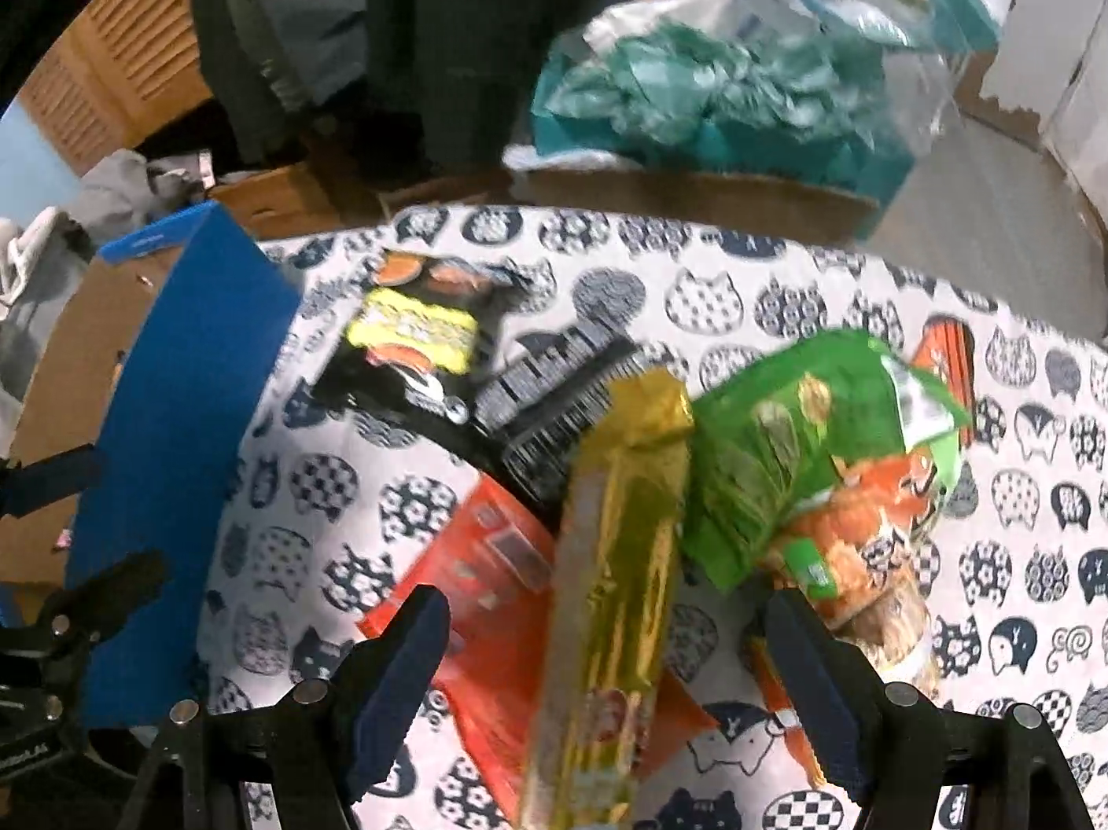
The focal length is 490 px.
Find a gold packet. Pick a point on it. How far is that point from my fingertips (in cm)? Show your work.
Where the fingertips would meet: at (613, 603), depth ~ 12.9 cm
Gold packet: at (631, 469), depth ~ 16.1 cm
Ahead = object depth - fingertip depth = 16.1 - 12.9 = 3.2 cm
Right of the fingertips ~ 0.6 cm
Down from the fingertips ~ -3.7 cm
Total distance = sqrt(ahead**2 + right**2 + down**2) = sqrt(3.2**2 + 0.6**2 + (-3.7)**2) = 4.9 cm
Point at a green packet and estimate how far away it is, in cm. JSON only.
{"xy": [836, 394], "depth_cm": 15.5}
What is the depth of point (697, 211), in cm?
41.2
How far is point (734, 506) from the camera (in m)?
0.16
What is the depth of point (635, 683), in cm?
15.1
